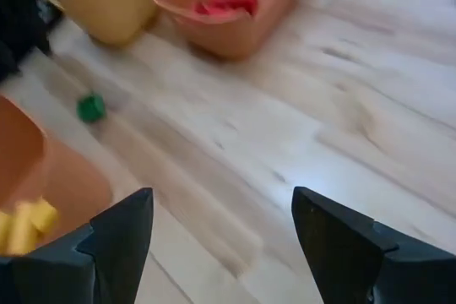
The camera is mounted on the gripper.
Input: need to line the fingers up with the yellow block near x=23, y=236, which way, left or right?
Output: left
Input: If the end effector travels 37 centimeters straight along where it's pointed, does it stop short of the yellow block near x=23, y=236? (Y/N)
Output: N
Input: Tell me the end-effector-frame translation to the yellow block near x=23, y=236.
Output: left: 21.6 centimeters / down: 15.0 centimeters / forward: 17.2 centimeters
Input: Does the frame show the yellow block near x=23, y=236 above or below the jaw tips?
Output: below
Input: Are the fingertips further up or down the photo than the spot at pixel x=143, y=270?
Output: up
